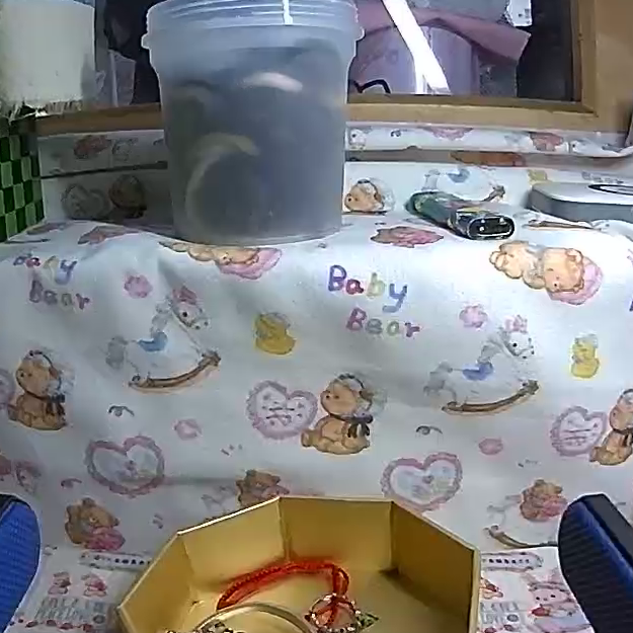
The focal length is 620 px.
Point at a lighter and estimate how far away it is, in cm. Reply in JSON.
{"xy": [473, 223], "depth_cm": 25.4}
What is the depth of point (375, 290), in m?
0.24
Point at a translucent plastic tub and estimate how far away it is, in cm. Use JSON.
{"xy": [248, 63], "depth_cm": 23.2}
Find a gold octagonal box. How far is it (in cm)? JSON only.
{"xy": [416, 579], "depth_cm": 24.3}
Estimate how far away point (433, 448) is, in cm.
26.5
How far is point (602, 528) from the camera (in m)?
0.09
